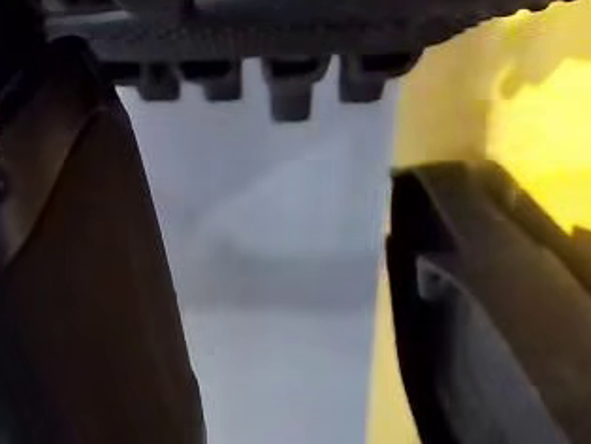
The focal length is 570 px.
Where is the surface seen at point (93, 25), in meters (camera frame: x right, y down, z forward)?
(-0.028, -0.027, 0.074)

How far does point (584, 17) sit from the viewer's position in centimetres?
10.7

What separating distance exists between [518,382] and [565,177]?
0.109 feet

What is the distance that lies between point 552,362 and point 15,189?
0.068 m

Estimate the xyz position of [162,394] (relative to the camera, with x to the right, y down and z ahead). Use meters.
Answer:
(-0.018, 0.023, 0.078)

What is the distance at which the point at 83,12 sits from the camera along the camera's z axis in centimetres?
7.0

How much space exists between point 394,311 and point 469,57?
0.048 metres

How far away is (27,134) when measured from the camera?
2.29 inches

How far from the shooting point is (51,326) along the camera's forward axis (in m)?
0.059

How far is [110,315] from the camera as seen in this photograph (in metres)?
0.068

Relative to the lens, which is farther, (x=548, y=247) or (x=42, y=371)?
(x=548, y=247)

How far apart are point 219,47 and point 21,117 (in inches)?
1.38

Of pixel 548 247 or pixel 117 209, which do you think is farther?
pixel 548 247

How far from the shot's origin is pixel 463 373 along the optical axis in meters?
0.095

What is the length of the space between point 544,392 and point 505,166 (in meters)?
0.037

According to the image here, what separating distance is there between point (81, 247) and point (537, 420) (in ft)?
0.191

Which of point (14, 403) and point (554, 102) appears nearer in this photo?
point (14, 403)

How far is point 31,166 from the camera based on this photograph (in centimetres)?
5.8

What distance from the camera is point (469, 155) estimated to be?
103 mm

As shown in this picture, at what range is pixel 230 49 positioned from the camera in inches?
3.36

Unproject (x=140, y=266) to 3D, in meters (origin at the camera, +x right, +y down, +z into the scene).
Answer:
(-0.021, 0.006, 0.076)
